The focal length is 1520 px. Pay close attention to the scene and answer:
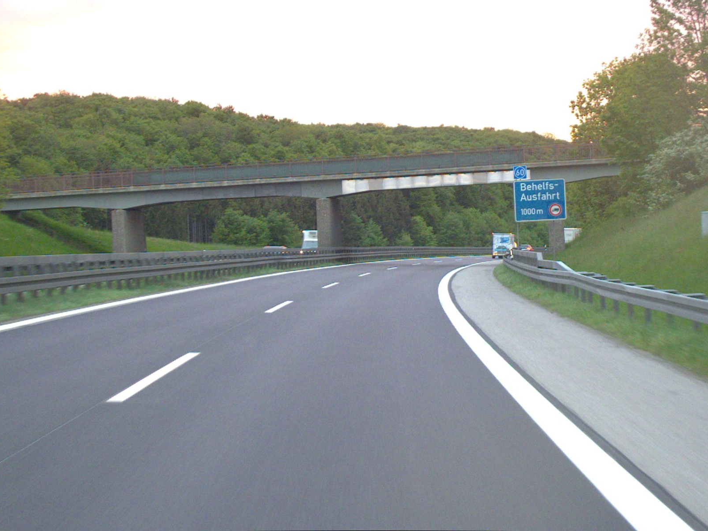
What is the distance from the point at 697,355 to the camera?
18.3 metres

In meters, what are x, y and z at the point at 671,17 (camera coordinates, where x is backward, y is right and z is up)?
(-71.59, 15.04, 11.64)

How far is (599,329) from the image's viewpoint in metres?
25.3

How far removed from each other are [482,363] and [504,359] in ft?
1.78

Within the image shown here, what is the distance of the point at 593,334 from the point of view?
2416 centimetres

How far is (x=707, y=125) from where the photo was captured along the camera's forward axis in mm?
69619

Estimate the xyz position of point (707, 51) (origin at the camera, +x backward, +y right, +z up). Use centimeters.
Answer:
(-6978, 1631, 981)

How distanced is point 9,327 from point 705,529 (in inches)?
716

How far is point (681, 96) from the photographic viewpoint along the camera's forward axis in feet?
231

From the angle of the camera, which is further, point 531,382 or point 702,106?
point 702,106

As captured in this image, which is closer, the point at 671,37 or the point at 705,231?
the point at 705,231

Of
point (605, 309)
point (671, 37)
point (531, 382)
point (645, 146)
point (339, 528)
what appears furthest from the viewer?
point (645, 146)

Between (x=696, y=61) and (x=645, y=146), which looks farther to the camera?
(x=645, y=146)

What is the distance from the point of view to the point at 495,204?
242ft

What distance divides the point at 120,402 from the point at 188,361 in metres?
4.47

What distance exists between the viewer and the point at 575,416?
13.2 m

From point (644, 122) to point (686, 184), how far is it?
27.5ft

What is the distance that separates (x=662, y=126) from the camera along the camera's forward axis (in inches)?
3031

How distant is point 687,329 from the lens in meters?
21.4

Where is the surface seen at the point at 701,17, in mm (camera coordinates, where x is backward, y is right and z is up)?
(-73320, 16862, 11940)

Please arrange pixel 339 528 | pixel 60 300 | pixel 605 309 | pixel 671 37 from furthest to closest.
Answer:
pixel 671 37
pixel 60 300
pixel 605 309
pixel 339 528

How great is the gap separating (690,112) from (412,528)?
71455mm

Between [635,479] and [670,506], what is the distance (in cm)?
103
